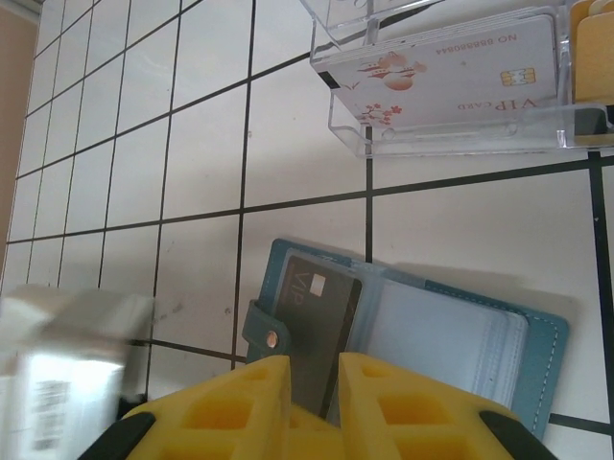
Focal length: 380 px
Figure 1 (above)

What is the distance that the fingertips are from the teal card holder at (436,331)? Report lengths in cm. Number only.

8.8

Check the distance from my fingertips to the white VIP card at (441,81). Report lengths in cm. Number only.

12.6

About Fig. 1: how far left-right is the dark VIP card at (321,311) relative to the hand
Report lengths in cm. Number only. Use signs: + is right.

0.6

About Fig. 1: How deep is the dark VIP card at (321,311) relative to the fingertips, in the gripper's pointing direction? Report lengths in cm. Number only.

9.5

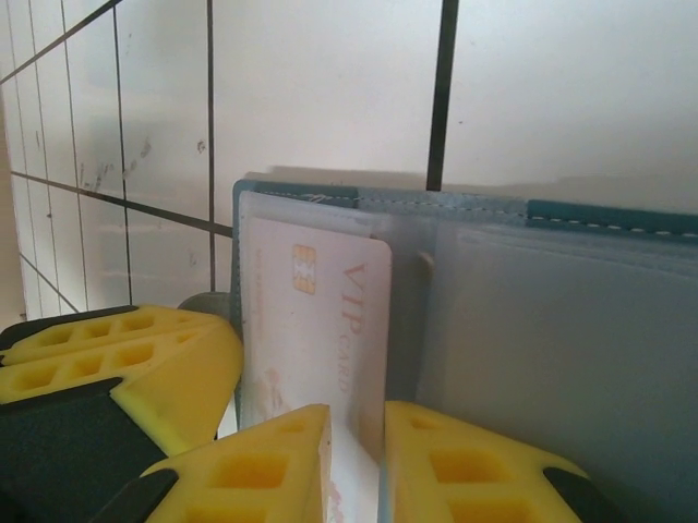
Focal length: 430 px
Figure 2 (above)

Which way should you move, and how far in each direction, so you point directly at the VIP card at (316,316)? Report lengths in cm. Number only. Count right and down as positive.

[-1.0, -1.6]

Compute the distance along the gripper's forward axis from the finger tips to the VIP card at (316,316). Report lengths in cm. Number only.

1.9

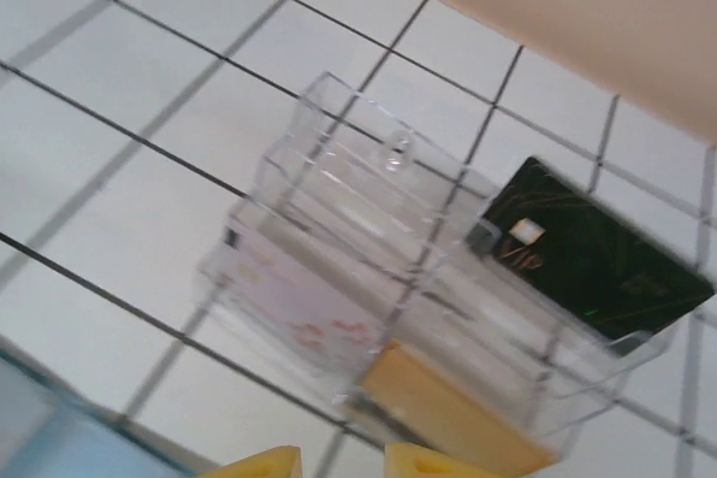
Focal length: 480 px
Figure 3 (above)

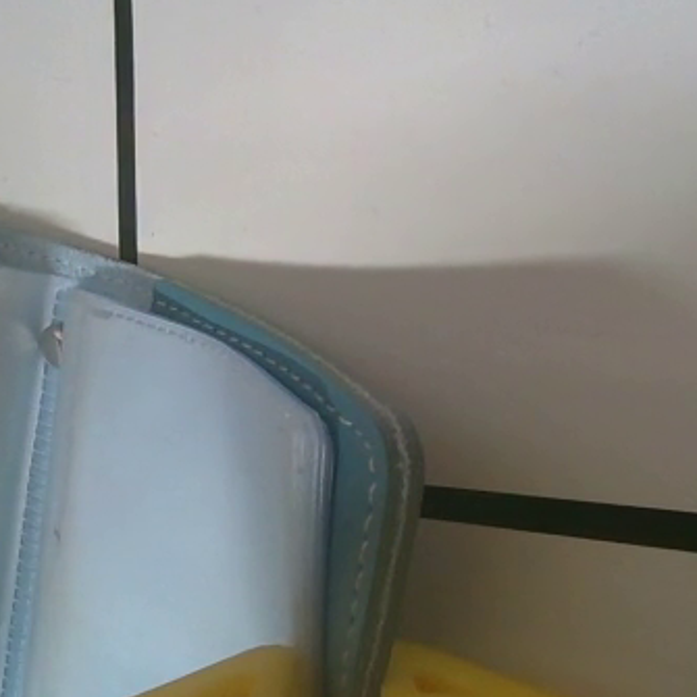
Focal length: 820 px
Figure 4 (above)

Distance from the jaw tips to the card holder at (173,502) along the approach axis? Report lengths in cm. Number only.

1.9

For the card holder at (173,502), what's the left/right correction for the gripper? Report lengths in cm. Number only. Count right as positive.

-2.0

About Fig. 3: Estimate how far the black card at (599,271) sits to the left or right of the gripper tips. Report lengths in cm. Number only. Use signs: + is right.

11.3

